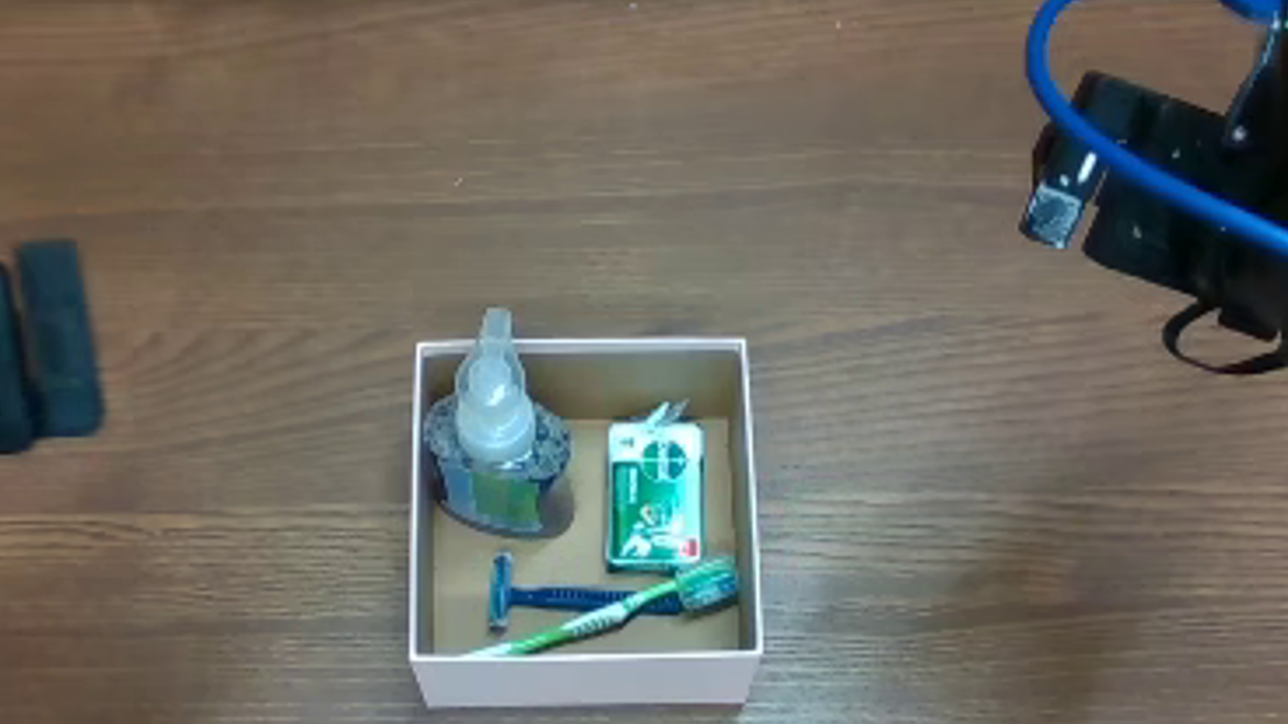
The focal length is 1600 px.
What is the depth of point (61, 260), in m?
0.56
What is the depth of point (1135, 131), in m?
0.62
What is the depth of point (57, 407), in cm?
56.7
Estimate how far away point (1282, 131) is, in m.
0.53
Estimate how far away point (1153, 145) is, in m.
0.61
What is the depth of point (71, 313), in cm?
55.6
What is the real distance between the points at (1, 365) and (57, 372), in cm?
2.7
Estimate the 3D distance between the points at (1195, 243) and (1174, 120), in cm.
4.9
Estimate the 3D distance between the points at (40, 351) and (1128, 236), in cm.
41.3
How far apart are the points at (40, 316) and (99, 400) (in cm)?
3.5
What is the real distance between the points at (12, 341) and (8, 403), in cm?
2.2
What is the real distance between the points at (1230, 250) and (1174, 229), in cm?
3.8
